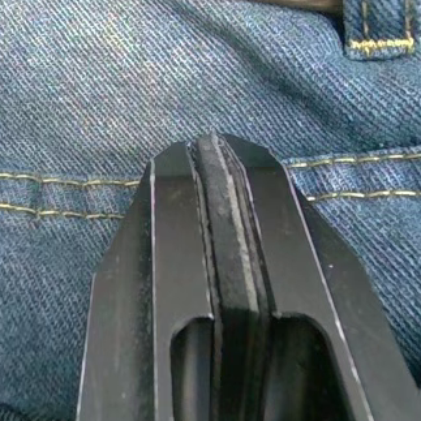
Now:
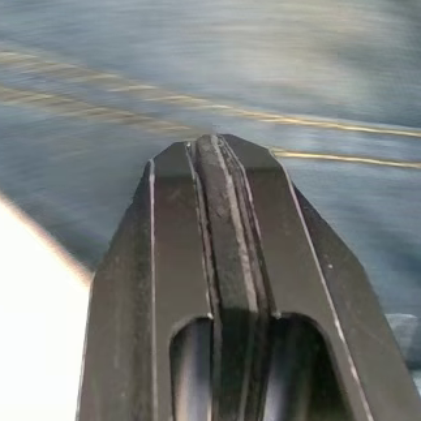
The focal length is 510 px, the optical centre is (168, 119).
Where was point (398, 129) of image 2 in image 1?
hidden
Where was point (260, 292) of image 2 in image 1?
on the gripper
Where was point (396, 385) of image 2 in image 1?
on the gripper
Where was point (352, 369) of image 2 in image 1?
on the gripper
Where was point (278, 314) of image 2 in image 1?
on the gripper
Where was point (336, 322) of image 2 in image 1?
on the gripper
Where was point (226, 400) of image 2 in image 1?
on the gripper
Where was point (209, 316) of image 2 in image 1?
on the gripper
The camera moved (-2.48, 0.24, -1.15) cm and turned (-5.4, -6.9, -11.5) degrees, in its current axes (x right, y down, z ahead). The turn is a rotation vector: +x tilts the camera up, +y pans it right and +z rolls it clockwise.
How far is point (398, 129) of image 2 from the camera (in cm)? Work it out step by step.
In image 1: hidden, so can't triangulate
Depth by eye ≈ 10.2 cm
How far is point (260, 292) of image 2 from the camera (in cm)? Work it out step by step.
In image 1: it moves with the camera, so can't triangulate
Depth by eye ≈ 5.9 cm
